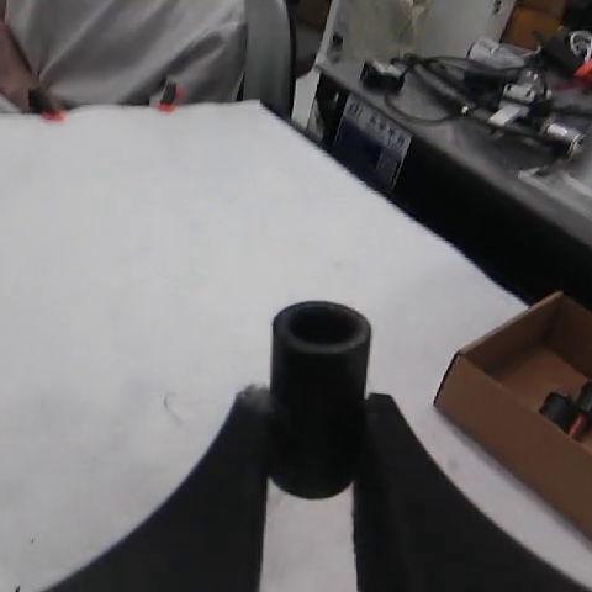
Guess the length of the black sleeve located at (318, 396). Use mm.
around 37 millimetres
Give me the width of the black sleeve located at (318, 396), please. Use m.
around 0.017 metres
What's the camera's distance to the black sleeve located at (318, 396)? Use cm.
around 10.4 centimetres
